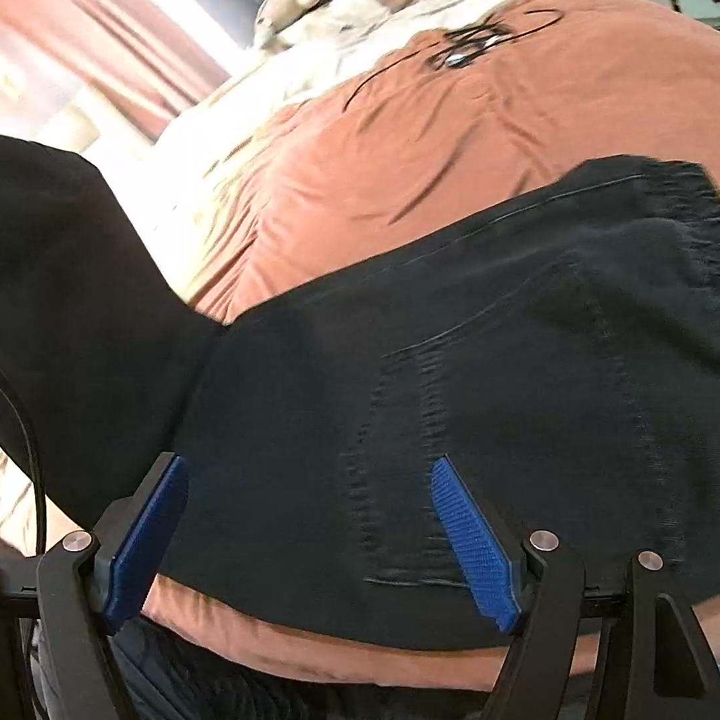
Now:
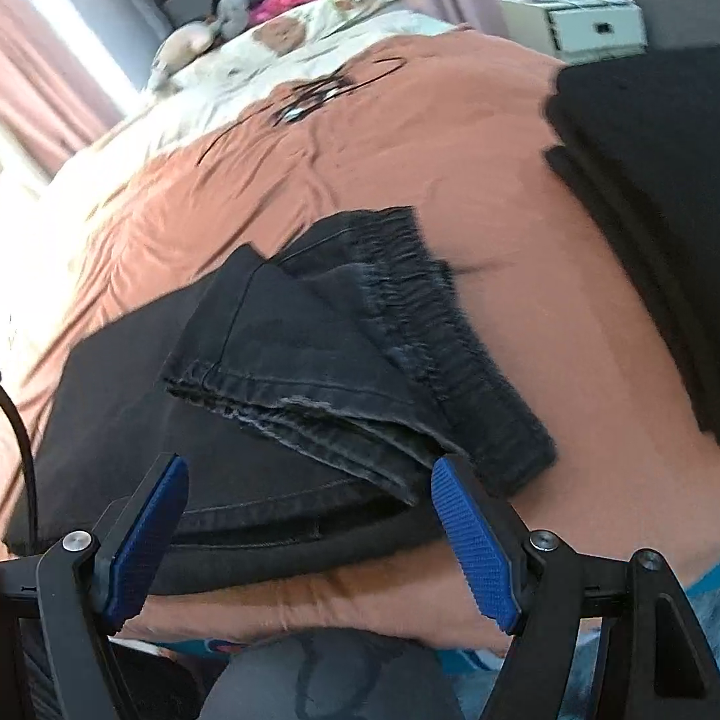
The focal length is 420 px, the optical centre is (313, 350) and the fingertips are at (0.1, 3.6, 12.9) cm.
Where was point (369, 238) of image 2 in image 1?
[668, 191]
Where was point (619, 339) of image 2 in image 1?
out of view
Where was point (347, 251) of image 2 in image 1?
[641, 202]
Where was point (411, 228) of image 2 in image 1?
[711, 189]
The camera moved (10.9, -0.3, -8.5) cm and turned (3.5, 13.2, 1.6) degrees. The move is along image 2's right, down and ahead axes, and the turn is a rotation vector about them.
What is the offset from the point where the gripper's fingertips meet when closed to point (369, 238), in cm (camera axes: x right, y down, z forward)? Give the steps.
Same point in image 1: (668, 191)
Lens distortion: too large to triangulate
Depth by eye: about 30.1 cm
Right of the camera: about 4.1 cm
Down from the camera: about -8.3 cm
Offset = (right, down, depth) - fingertips = (4.1, -8.3, 30.1) - (0.1, 3.6, 12.9) = (4.0, -11.9, 17.2) cm
Between the fingers? no
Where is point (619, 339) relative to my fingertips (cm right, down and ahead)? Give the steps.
Same point in image 1: out of view, so can't triangulate
Depth by eye: about 20.8 cm
Right of the camera: about 18.8 cm
Down from the camera: about -0.7 cm
Offset = (right, down, depth) - fingertips = (18.8, -0.7, 20.8) - (0.1, 3.6, 12.9) = (18.7, -4.3, 7.9) cm
Between the fingers? no
